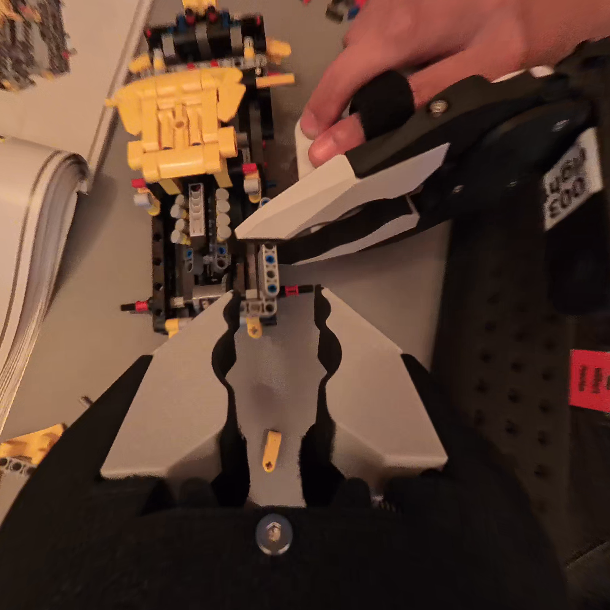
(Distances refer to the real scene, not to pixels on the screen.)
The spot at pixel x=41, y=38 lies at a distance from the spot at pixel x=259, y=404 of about 32.0 centimetres.
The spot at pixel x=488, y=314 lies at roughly 23.0 centimetres from the camera.
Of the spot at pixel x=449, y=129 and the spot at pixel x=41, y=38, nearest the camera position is the spot at pixel x=449, y=129.
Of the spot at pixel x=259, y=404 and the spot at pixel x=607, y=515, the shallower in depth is the spot at pixel x=259, y=404.
